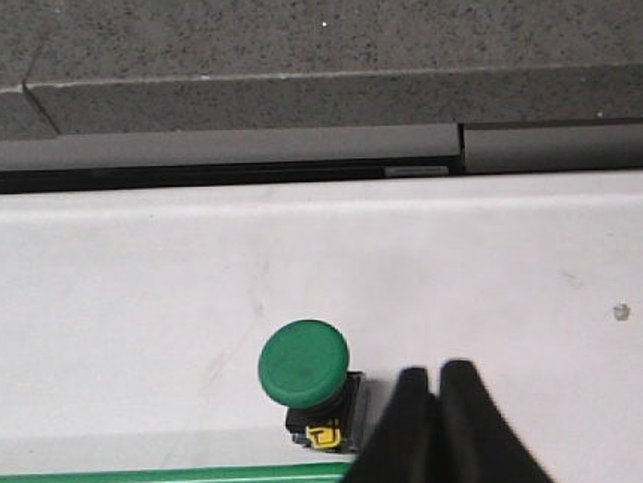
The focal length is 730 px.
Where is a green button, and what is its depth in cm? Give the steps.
Location: (305, 358)
Endpoints: (259, 364), (347, 364)
Size in the image = 347 - 259 = 88 px
Real size: about 3.6 cm
Distance from the camera = focal length * real size / size in the image = 730 * 3.6 / 88 = 29.9 cm
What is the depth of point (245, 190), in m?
0.45
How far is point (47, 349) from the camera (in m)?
0.40
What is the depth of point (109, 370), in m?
0.39
